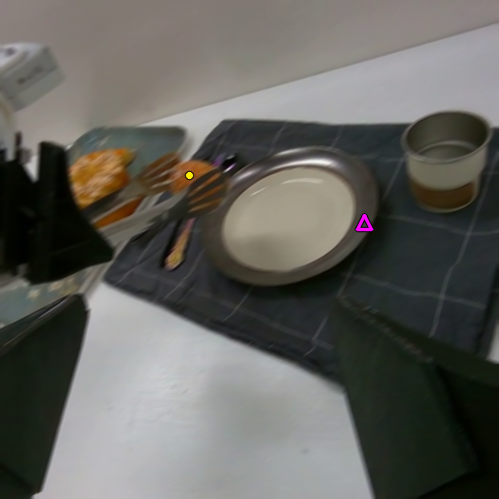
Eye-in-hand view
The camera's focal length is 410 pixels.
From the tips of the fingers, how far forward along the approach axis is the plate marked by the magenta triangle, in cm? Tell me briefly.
Approximately 23.1 centimeters.
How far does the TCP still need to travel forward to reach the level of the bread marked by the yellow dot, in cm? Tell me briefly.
Something like 23.3 centimeters.
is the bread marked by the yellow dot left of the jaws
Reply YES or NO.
YES
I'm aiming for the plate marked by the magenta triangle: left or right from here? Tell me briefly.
Right, no doubt.
